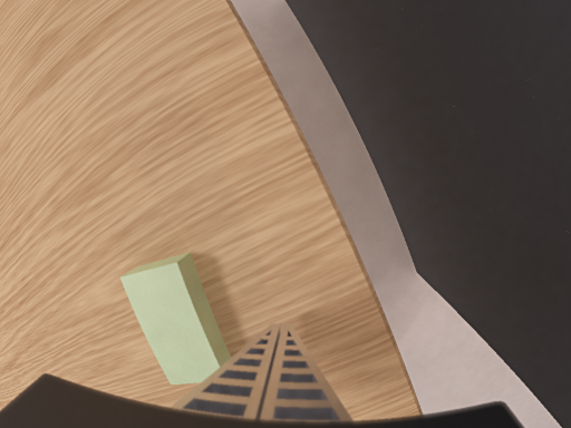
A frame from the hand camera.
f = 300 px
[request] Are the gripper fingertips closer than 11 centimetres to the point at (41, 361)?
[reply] No.
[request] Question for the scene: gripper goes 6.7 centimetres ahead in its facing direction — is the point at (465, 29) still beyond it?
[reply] Yes.
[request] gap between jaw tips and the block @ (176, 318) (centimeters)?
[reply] About 4.6 centimetres.
